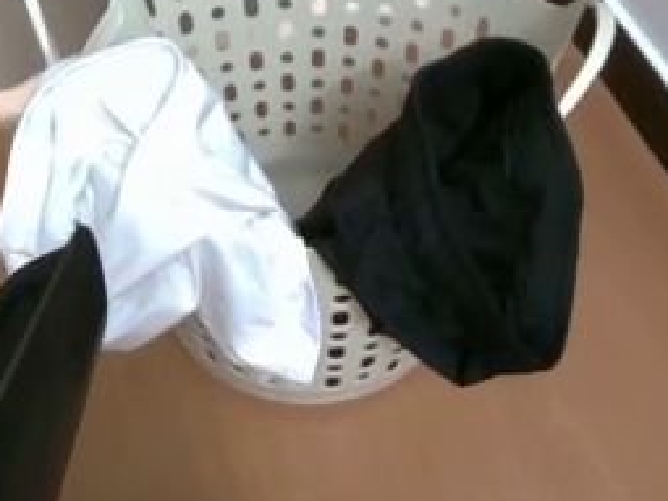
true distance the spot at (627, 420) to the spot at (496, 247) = 41 centimeters
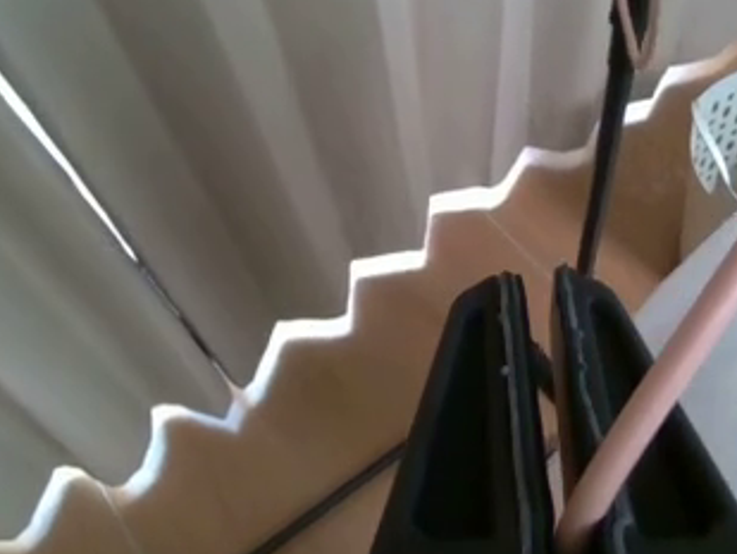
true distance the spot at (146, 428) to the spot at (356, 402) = 35 centimeters
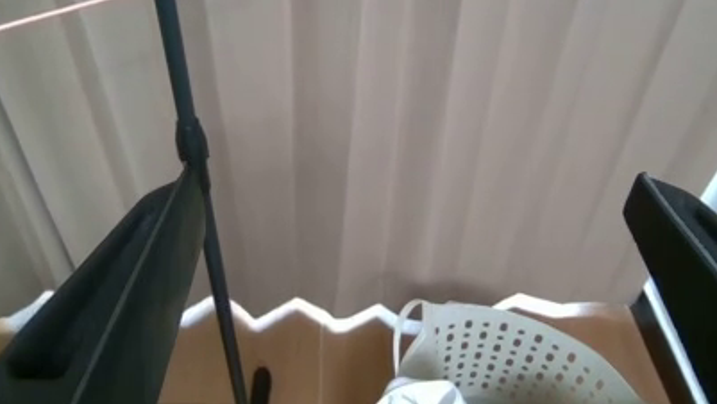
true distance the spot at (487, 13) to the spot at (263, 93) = 42 centimeters
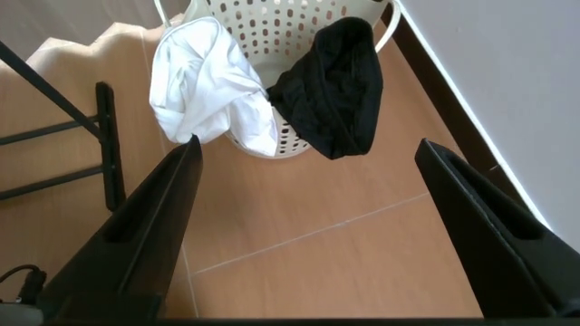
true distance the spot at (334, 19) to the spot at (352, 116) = 34 centimeters
